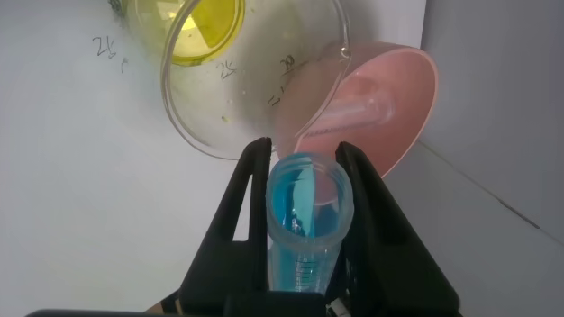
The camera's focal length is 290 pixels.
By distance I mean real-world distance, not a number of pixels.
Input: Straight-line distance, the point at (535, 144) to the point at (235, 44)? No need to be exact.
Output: The distance is about 0.29 m.
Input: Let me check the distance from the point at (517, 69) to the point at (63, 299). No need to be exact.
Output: The distance is about 0.46 m.
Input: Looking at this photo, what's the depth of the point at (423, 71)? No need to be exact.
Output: 0.24 m from the camera.
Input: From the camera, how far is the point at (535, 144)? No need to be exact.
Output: 0.27 m.
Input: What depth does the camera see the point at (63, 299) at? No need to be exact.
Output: I'd estimate 0.28 m.
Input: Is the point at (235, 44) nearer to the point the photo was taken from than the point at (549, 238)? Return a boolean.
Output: True
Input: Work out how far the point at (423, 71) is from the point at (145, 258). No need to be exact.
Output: That's roughly 0.32 m.
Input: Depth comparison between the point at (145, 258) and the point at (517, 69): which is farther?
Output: That's the point at (145, 258).
